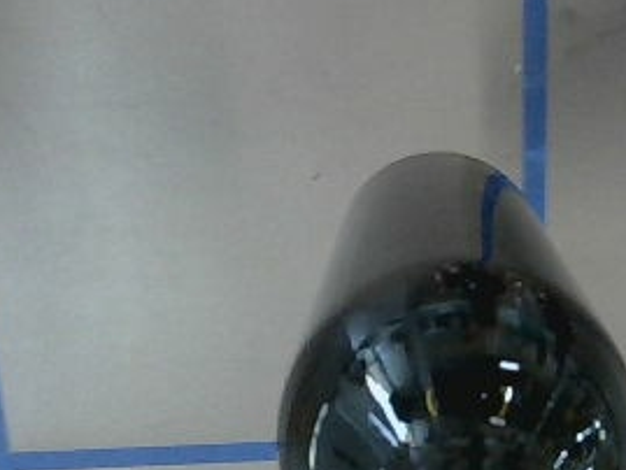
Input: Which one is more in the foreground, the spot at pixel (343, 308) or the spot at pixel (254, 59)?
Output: the spot at pixel (343, 308)
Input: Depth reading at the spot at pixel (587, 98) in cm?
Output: ~43.8cm
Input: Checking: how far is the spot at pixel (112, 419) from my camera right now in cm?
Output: ~49.7cm
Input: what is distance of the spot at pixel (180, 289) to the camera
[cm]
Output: ~47.6cm
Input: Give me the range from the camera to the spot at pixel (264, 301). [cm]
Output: ~47.5cm
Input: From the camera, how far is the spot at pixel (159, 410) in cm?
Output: ~49.4cm
